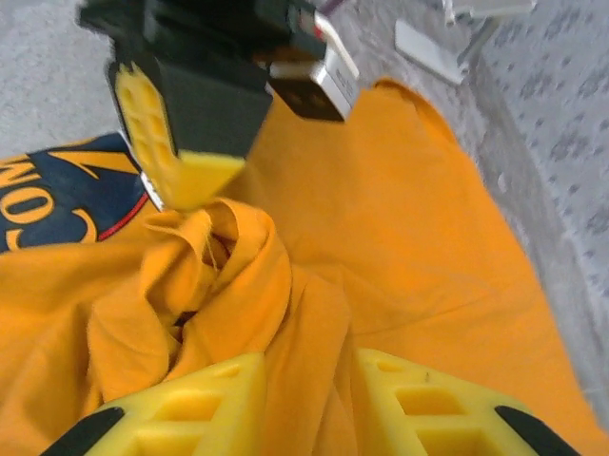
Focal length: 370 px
Input: Which would the camera see as farther away: the spot at pixel (x=184, y=17) or the spot at pixel (x=380, y=233)?
Output: the spot at pixel (x=380, y=233)
Input: Which of these two is further from the camera: the spot at pixel (x=57, y=43), the spot at pixel (x=2, y=291)?
Output: the spot at pixel (x=57, y=43)
Input: Roughly how far is the spot at pixel (x=184, y=17) from the spot at pixel (x=343, y=314) in the actual scene? A rough figure will do.
Output: 17 centimeters
Input: does the spot at pixel (x=343, y=314) exceed 27 centimeters in distance from the camera
(Y/N)
Output: N
Input: Distance from camera to the spot at pixel (x=214, y=94): does it exceed 40 centimeters? (Y/N)
Output: N
Input: How far into the scene is the spot at pixel (x=153, y=97), counting from the camera? A rough figure will do.
Output: 15 centimeters
Input: What is the true 3D distance from the spot at pixel (x=57, y=43) to the spot at pixel (x=2, y=291)? A rough figure will do.
Output: 18 centimeters
